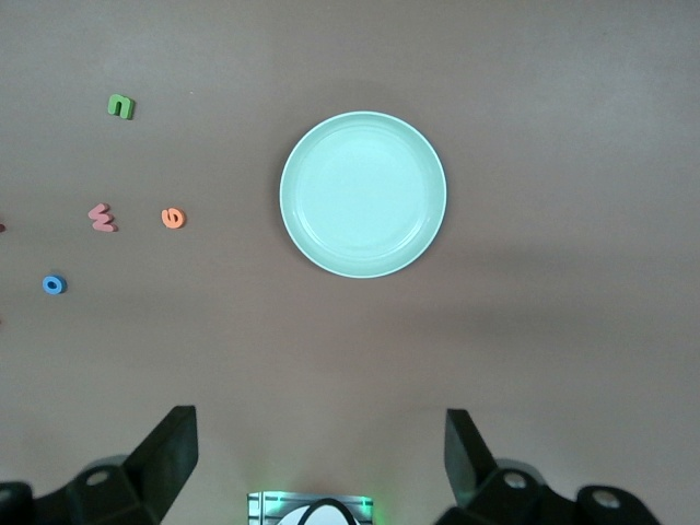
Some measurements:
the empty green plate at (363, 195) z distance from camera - 52.4 cm
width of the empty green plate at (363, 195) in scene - 19.9 cm
